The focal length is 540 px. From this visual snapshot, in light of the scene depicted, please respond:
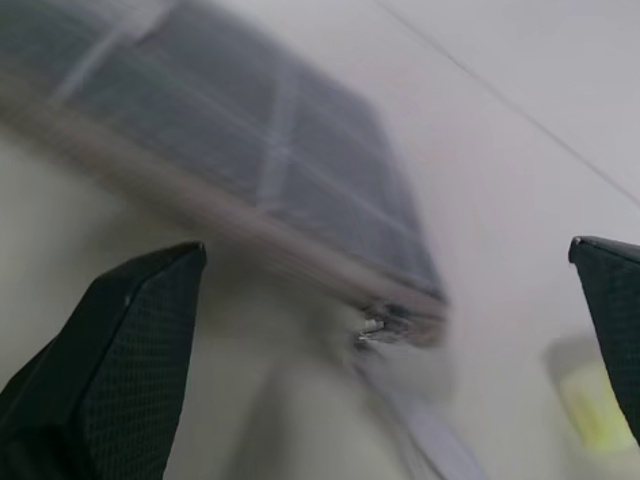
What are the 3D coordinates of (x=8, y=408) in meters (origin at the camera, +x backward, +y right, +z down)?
(-0.058, -0.033, 0.018)

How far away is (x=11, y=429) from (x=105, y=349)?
12 millimetres

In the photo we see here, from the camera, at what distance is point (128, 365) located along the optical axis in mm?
67

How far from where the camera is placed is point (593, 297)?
0.092 m

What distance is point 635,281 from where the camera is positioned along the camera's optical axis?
3.09 inches

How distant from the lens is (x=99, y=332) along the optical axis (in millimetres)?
65

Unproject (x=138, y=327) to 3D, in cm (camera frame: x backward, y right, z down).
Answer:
(-7.1, -2.4, 1.1)

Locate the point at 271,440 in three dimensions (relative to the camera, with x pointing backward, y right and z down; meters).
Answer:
(-0.129, -0.011, 0.048)

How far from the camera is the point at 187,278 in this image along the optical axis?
0.092 metres

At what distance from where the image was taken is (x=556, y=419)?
0.153 m

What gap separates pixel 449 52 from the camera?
0.296 m

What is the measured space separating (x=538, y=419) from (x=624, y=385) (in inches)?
3.05

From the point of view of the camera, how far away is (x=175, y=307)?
0.086 meters

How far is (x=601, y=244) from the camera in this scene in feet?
0.300
